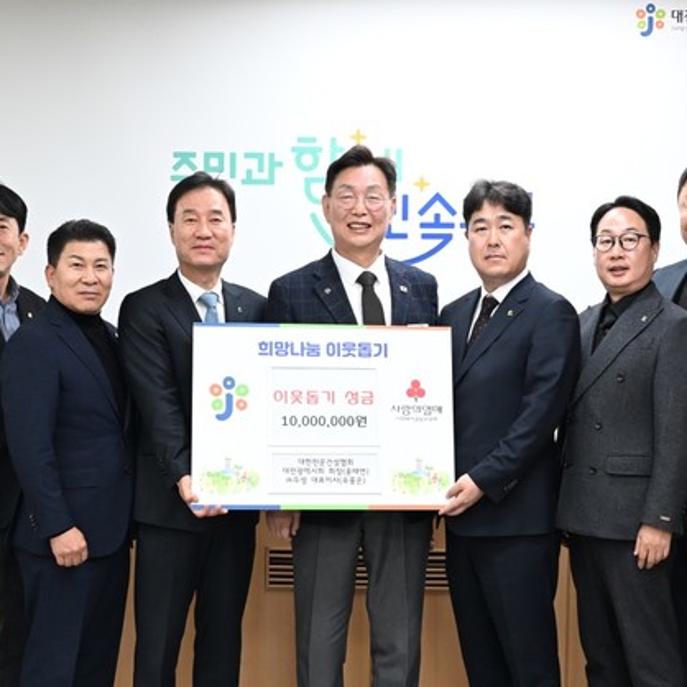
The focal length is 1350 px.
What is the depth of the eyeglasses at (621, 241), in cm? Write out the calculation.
Endpoints: (594, 240), (645, 238)
True span: about 12.9 cm
Apparent span = sqrt((645 - 594)^2 + (240 - 238)^2) = 51 px
Depth = focal length * true span / apparent span = 1350 * 12.9 / 51 = 341.5 cm
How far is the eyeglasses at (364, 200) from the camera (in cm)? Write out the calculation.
Endpoints: (325, 200), (393, 199)
True span: about 17.9 cm
Apparent span = sqrt((393 - 325)^2 + (200 - 199)^2) = 68 px
Depth = focal length * true span / apparent span = 1350 * 17.9 / 68 = 355.4 cm
